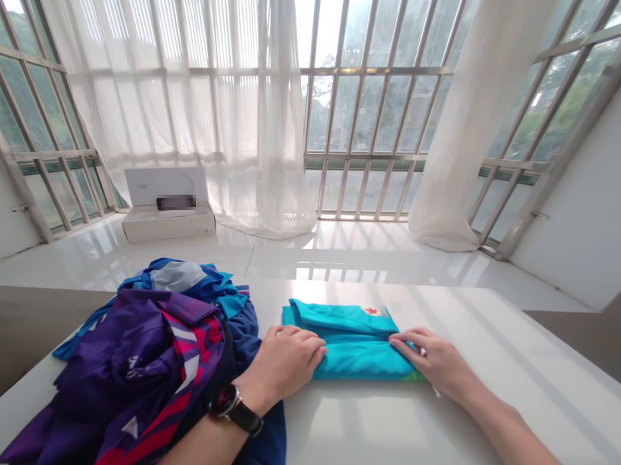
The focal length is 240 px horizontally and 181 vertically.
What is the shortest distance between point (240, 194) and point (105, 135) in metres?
0.70

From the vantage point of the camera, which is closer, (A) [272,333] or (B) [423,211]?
(A) [272,333]

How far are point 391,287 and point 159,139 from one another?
1196 mm

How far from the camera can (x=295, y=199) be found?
3.571 feet

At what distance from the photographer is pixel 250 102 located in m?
0.86

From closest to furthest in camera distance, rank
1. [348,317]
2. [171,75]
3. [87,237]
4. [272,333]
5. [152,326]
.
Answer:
[152,326] < [272,333] < [348,317] < [171,75] < [87,237]

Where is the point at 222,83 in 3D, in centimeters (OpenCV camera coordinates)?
(-34.3, -78.0, 82.4)

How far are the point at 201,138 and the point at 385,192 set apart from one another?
3.127 feet

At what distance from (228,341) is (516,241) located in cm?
101.1

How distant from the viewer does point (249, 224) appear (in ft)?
3.60

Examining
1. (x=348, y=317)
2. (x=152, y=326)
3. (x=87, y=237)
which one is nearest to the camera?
(x=152, y=326)

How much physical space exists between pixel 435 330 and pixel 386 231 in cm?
81.6

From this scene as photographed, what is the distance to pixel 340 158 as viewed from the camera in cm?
108.0

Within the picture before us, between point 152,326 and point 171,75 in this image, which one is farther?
point 171,75

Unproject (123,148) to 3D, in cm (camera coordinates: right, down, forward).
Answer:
(-86.9, -51.6, 94.4)

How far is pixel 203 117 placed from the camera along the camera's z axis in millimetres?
907

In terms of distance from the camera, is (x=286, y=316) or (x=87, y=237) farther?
(x=87, y=237)

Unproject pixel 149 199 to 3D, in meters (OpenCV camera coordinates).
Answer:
(-0.743, -0.202, 0.983)

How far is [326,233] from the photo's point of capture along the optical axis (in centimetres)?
131.0

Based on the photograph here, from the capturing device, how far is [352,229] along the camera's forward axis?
129.5 centimetres

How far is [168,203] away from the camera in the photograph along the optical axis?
3.666ft

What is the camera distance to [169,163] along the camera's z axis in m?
1.03

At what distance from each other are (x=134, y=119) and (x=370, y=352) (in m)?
1.32
